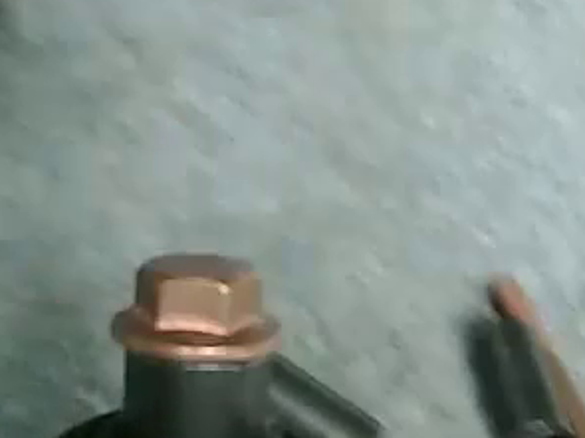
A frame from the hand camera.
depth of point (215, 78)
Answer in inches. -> 11.3
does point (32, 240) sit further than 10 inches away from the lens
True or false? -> false
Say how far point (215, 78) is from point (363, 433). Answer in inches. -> 5.2
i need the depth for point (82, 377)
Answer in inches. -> 7.8
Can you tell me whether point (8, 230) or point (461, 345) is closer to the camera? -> point (8, 230)
